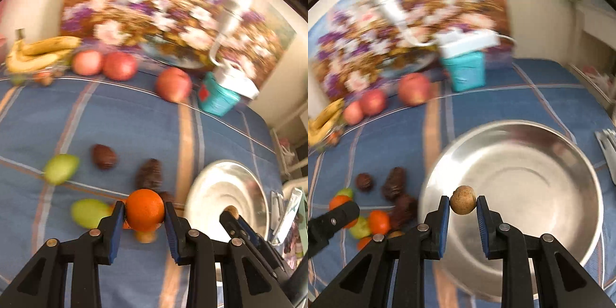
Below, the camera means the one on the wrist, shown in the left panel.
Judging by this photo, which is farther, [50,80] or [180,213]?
[50,80]

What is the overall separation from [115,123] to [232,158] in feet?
0.810

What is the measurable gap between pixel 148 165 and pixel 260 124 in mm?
504

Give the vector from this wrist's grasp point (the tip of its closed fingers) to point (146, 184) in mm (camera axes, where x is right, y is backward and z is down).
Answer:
(1, -59, -7)

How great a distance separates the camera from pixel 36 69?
0.190 metres

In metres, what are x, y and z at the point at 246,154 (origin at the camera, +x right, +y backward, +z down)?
(0.237, -0.320, -0.002)

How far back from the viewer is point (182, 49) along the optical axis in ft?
0.918

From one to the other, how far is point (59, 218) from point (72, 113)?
17.4cm

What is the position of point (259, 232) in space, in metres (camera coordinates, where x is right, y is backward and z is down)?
(0.237, -0.222, 0.162)

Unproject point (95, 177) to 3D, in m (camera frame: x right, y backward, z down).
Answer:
(-0.082, -0.192, 0.032)

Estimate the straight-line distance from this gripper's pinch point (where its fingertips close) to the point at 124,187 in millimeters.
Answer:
78

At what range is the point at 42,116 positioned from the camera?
7.96 inches

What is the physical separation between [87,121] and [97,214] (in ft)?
0.508

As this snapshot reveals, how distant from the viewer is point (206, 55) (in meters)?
0.284

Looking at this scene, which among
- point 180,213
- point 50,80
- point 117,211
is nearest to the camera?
point 117,211

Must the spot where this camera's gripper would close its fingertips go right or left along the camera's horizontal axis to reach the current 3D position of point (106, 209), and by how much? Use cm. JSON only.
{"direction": "left", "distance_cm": 4.4}

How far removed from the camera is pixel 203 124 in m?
0.302

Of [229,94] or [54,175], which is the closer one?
[54,175]

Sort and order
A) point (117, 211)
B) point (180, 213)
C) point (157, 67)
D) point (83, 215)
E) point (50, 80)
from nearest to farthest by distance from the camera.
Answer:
point (117, 211), point (83, 215), point (180, 213), point (50, 80), point (157, 67)

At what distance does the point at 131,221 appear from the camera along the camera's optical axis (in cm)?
9.5

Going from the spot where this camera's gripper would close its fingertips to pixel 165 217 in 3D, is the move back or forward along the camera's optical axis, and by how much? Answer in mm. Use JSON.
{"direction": "back", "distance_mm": 26}

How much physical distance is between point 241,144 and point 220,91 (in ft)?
0.485

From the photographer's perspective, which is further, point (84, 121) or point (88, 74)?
point (88, 74)

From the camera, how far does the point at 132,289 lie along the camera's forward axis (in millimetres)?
134

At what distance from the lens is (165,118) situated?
0.274 meters

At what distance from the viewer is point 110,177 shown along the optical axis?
0.653 feet

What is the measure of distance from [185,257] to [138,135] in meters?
0.203
